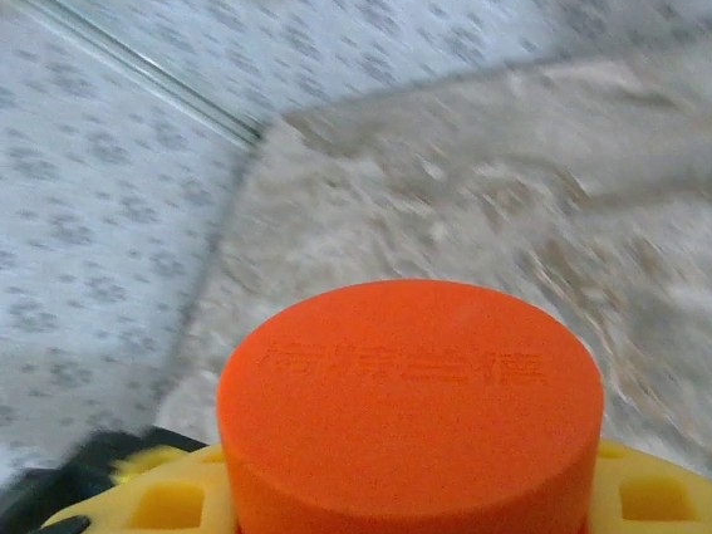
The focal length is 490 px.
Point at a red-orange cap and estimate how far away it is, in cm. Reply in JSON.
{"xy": [411, 421], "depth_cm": 6.0}
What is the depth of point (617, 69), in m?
0.397
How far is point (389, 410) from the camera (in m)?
0.061
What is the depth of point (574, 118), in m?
0.407
